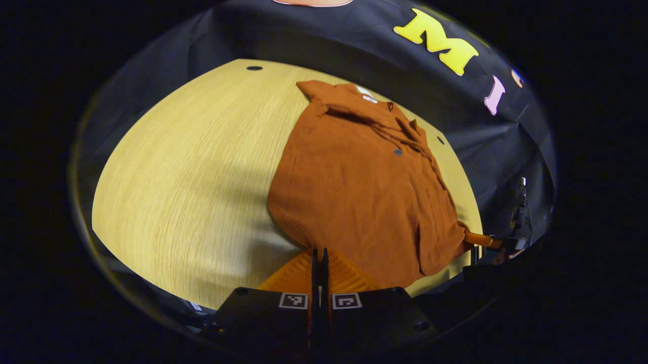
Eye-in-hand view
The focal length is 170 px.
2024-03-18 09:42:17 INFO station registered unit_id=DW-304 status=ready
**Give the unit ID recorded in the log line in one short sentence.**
The unit ID is DW-304.

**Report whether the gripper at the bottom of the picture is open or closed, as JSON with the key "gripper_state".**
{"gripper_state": "closed"}

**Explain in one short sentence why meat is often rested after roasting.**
Resting lets the juices settle back into the meat so it stays moist when cut.

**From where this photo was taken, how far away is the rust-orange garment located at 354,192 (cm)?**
25.1 cm.

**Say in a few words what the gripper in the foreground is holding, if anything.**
Nothing between its fingers.

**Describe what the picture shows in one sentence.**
A fisheye view shows a rust-orange garment lying on a light wood-grained table, with gripper fingers in the foreground and dark fabric with colorful letters behind.

